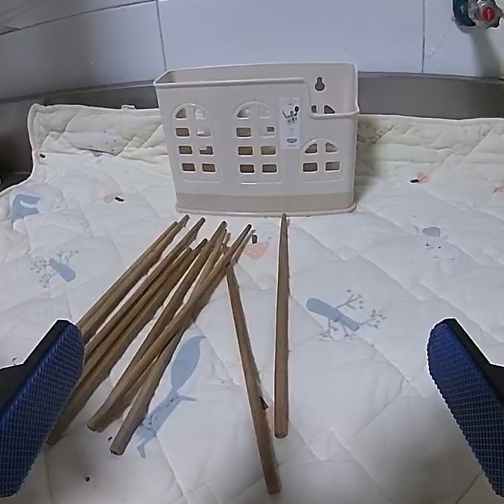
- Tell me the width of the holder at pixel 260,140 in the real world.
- 18.5 cm
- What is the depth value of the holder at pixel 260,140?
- 39.4 cm
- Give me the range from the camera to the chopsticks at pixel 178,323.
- 30.3 cm
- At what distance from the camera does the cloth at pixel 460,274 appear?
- 32.7 cm
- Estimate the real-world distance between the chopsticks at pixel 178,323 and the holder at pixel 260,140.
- 18.4 cm
